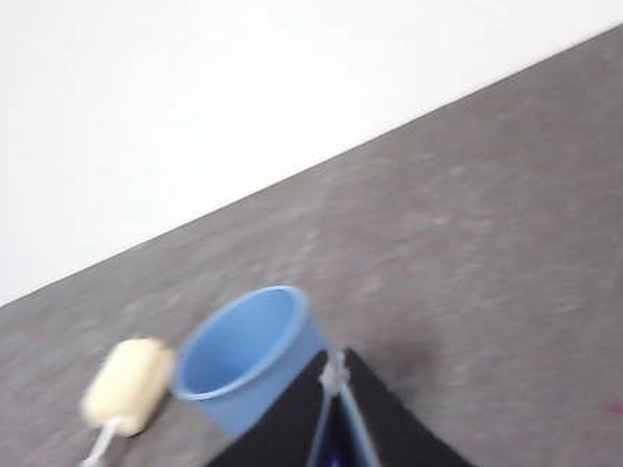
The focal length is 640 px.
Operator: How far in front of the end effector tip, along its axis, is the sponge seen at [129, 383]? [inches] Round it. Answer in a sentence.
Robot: The along-axis distance from the fingertips to the sponge seen at [129, 383] works out to 13 inches.
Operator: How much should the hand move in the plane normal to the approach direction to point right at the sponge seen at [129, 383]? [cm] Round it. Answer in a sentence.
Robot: The alignment correction needed for the sponge seen at [129, 383] in the end effector's frame is 17 centimeters to the left and 23 centimeters down.
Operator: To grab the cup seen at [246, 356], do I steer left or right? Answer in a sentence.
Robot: With the gripper as reference, the cup seen at [246, 356] sits to the left.
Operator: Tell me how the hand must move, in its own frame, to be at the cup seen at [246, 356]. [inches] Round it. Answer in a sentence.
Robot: The fingertips will meet the cup seen at [246, 356] after a gripper-frame move of 2 inches to the left, 5 inches down and 9 inches forward.
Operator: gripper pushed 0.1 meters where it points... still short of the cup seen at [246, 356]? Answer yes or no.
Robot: Yes
